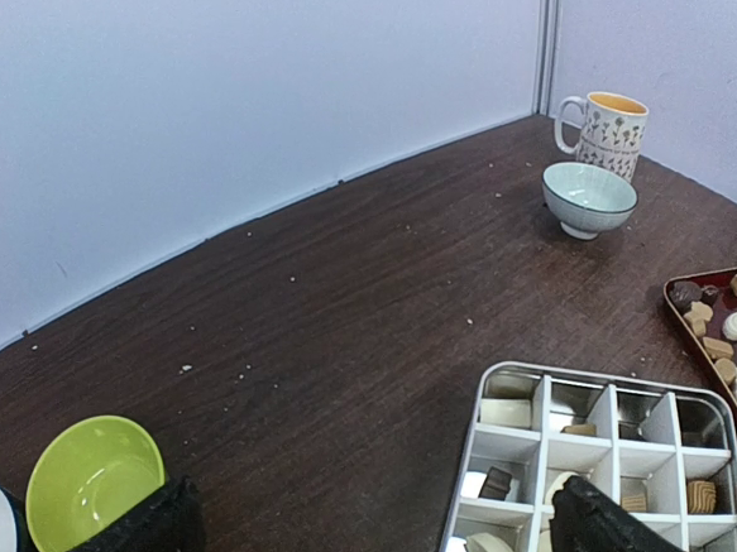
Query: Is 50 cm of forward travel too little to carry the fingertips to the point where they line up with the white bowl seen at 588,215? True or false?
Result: false
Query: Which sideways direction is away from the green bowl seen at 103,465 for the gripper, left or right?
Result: right
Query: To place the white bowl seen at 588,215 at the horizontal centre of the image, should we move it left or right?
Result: left
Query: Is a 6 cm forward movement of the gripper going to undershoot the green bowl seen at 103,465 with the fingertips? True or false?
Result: true
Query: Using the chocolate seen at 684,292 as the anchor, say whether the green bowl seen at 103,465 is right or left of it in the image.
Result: left
